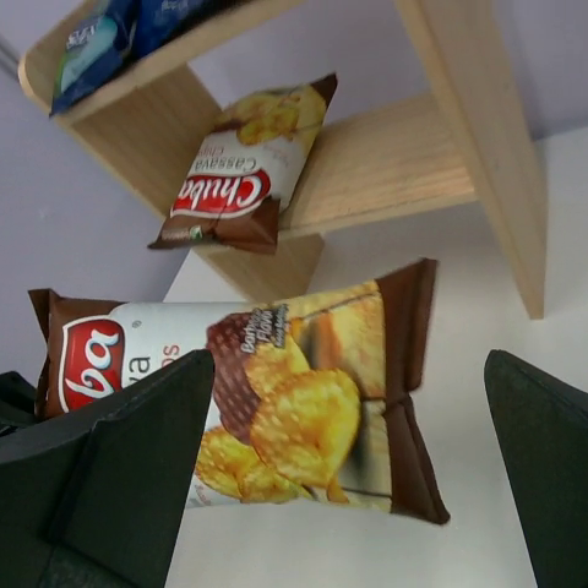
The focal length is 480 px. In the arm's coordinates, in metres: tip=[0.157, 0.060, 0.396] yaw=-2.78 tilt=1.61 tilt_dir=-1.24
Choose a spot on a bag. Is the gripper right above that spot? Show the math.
Bag: pixel (287, 392)
Spot straight below the gripper: below the image
Gap right in the image ≈ -0.088 m
Gap up in the image ≈ 0.061 m
Image right, in the arm's axes = (cos(yaw), sin(yaw)) = (cos(-2.78), sin(-2.78)) = (-0.935, -0.354)
Image up, in the arm's axes = (-sin(yaw), cos(yaw)) = (0.354, -0.935)
Move = gap right · image right + gap up · image up = -0.088 · (-0.935, -0.354) + 0.061 · (0.354, -0.935) = (0.104, -0.026) m
Target = tip + move = (0.157, 0.060) + (0.104, -0.026) = (0.261, 0.034) m
Length of the move = √(0.104² + (-0.026)²) = 0.107 m
Lined up (within 0.02 m)? 0.107 ≥ 0.02, so no
